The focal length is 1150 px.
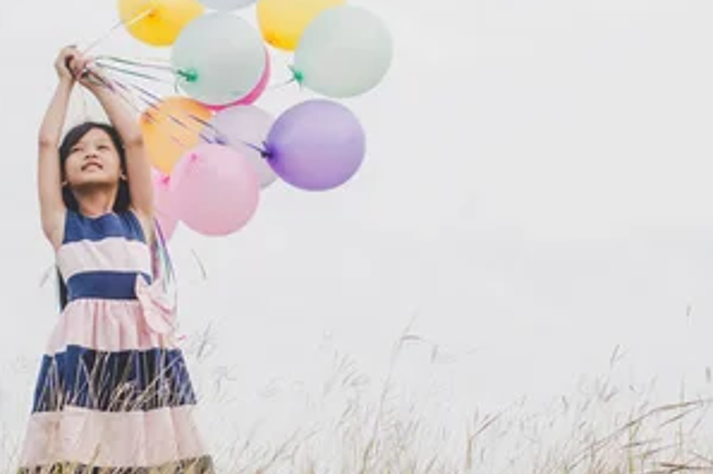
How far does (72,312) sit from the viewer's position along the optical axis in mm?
3517

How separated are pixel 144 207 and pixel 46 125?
1.34 feet

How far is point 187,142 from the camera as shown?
4.05 metres

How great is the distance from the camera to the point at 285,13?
4186 millimetres

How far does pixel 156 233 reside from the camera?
12.6ft

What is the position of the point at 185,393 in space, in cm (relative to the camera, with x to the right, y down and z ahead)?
(-53, 48, 353)

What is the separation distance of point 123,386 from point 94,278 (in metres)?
0.42

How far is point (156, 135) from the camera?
4059 mm

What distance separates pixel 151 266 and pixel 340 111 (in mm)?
856

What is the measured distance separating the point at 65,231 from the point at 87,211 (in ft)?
0.35

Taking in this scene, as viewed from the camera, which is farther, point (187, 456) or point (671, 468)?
point (187, 456)

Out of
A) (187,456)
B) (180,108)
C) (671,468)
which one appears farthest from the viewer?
(180,108)

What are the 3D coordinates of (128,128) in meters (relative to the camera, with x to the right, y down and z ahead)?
(-0.75, -0.36, 3.75)

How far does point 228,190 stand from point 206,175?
9 centimetres

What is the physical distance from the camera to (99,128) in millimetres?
3832

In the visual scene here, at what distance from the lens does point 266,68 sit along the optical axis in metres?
4.17

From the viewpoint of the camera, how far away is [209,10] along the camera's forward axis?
4153mm

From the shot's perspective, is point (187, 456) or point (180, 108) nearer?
point (187, 456)

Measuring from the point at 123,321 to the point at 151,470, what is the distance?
50 centimetres

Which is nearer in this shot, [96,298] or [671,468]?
[671,468]

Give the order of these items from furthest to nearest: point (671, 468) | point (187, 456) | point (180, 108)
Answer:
point (180, 108), point (187, 456), point (671, 468)

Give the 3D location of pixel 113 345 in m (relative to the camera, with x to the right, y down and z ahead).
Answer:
(-0.74, 0.33, 3.50)

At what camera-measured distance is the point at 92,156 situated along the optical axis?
148 inches
